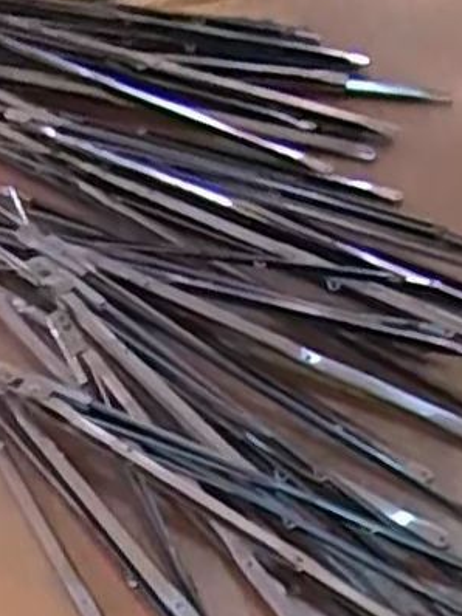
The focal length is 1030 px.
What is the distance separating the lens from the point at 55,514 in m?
0.289

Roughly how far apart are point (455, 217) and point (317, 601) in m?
0.145

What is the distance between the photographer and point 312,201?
347 millimetres

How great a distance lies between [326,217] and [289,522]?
114 millimetres

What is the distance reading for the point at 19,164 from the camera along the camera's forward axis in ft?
1.197

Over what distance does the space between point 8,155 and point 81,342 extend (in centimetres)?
9.2

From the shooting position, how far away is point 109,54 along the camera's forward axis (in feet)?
1.279

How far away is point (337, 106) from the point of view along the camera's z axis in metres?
0.379

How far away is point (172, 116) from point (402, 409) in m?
0.141

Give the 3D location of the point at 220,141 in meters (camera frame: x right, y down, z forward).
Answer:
(-0.003, -0.058, 0.366)

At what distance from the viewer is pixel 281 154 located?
0.361 m

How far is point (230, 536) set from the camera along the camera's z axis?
0.267 m

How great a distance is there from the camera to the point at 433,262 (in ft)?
1.074

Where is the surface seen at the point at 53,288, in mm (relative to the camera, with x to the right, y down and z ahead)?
(-53, -6, 320)

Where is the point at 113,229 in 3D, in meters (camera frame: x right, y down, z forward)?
(-0.037, -0.025, 0.344)

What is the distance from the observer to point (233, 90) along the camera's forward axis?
377mm

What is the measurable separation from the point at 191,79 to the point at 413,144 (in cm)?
8.4

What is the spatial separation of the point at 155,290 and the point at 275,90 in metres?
0.105
